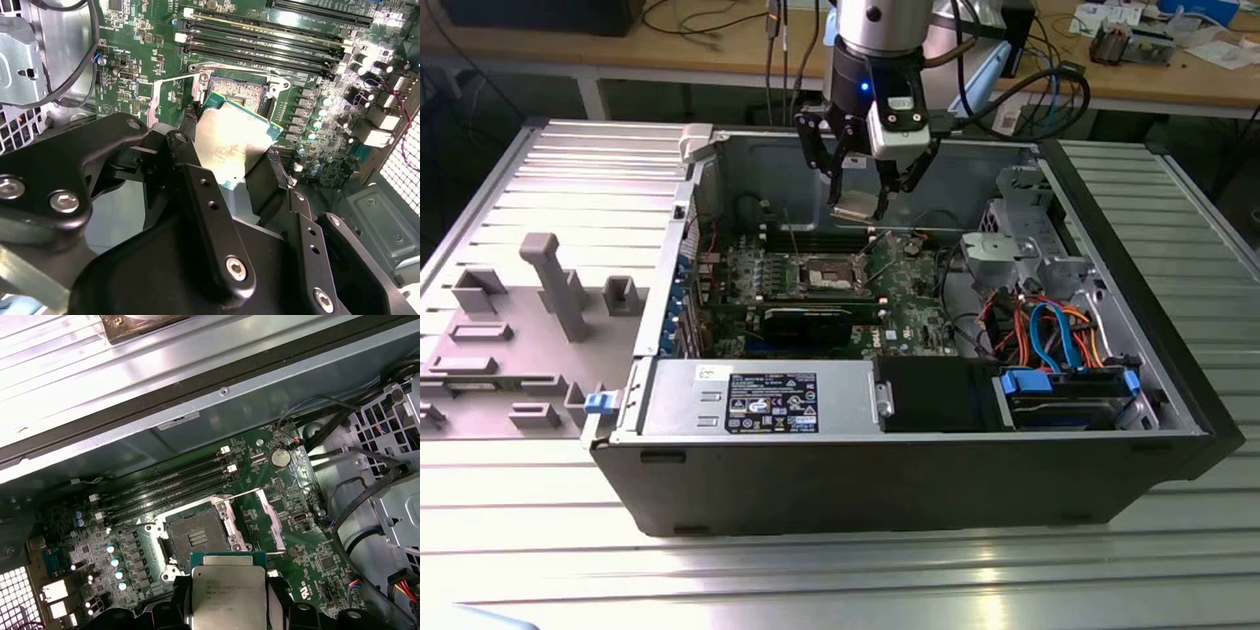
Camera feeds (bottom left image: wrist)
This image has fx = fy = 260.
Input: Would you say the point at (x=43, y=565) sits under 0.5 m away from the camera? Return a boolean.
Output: true
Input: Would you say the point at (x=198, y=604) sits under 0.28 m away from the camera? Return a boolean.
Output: true
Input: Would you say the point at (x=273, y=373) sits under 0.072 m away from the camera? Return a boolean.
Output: false
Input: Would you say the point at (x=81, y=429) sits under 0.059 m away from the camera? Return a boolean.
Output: false
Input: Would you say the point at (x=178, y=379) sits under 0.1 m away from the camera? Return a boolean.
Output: false
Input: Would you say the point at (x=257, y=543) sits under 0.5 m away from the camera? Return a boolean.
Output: true
